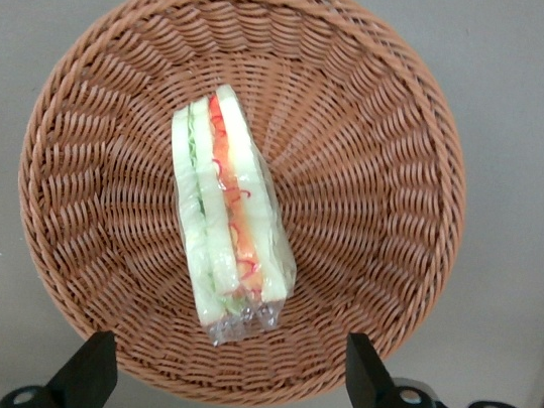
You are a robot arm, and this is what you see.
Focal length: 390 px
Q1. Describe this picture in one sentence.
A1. A sandwich in clear wrapping lies in a round brown wicker basket on a grey surface, with two black gripper fingers at the bottom edge.

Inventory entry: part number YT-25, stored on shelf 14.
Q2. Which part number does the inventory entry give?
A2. The part number is YT-25.

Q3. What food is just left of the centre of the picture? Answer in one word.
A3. Sandwich

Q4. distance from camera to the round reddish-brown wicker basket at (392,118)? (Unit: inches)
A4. 10 inches.

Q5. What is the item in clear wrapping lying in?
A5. It is lying in a round wicker basket.

